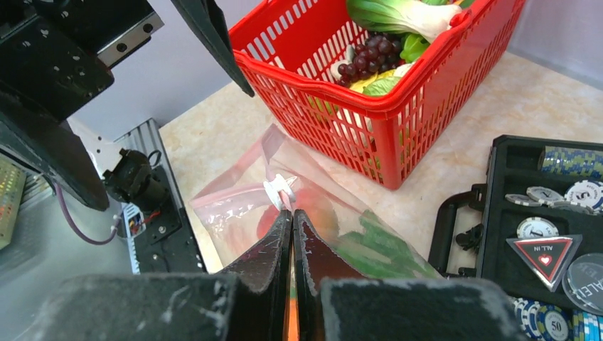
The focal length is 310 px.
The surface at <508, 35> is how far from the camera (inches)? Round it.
About 21 in.
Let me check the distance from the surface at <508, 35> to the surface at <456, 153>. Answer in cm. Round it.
It comes to 23 cm.
